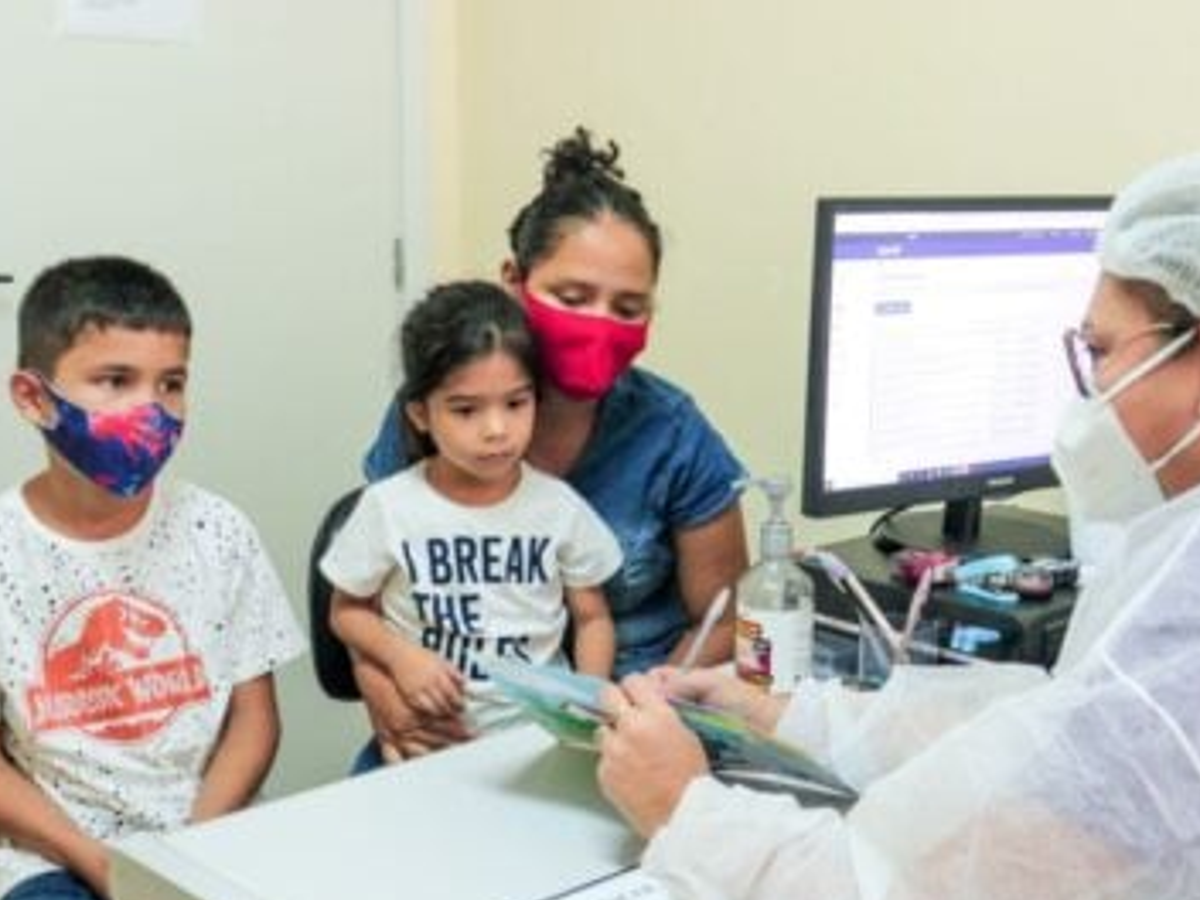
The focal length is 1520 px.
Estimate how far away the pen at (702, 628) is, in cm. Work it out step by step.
Opposite edges: (729, 586), (683, 669)
Actual span across the view ≈ 10.3 cm
Span in the image = √((729 − 683)² + (669 − 586)²) = 95 px
Depth = focal length × actual span ÷ span in the image = 1520 × 10.3 ÷ 95 = 164.8 cm
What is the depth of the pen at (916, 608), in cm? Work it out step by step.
Opposite edges: (930, 566), (899, 662)
Actual span across the view ≈ 10.7 cm
Span in the image = √((930 − 899)² + (662 − 566)²) = 101 px
Depth = focal length × actual span ÷ span in the image = 1520 × 10.7 ÷ 101 = 161.0 cm
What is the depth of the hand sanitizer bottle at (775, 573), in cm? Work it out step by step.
Opposite edges: (776, 480), (772, 691)
Actual span across the view ≈ 20.1 cm
Span in the image = √((776 − 772)² + (691 − 480)²) = 211 px
Depth = focal length × actual span ÷ span in the image = 1520 × 20.1 ÷ 211 = 144.8 cm
